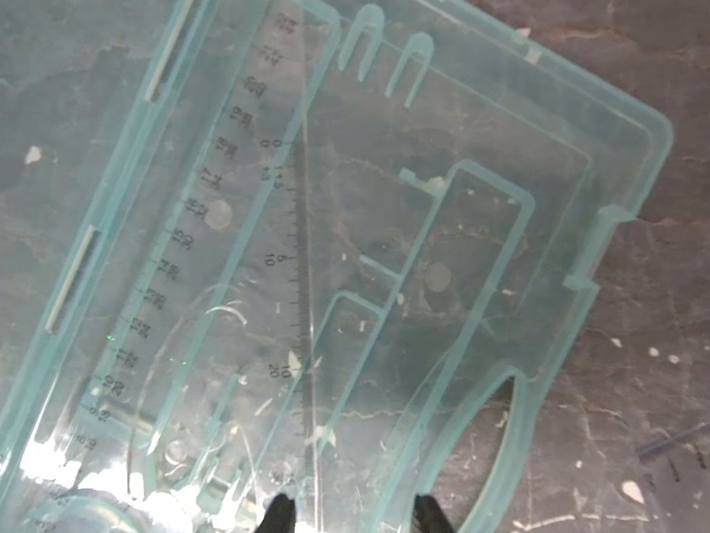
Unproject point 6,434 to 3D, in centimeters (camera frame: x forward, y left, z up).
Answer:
(13.7, 12.2, -5.5)

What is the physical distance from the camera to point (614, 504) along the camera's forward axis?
5.36 inches

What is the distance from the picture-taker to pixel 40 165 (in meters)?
0.136

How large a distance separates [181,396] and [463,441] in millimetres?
99

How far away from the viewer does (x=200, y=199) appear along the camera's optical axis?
13.6cm

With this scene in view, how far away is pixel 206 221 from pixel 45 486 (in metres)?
0.104

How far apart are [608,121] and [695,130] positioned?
3.0 centimetres

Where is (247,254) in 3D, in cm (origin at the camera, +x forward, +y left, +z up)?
(13.6, 3.7, 0.3)

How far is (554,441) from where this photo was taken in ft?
0.446

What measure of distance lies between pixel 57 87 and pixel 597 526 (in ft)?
0.766

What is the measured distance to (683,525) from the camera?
136 mm

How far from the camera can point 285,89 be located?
0.135 m

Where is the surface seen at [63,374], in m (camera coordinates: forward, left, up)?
(0.137, 0.101, -0.035)

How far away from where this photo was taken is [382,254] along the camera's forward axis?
136 mm

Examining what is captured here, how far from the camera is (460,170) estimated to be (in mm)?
135

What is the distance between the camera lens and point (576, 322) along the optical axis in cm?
13.6

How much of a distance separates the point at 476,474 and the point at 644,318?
7.7 centimetres

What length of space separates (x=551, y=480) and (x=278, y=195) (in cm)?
13.3
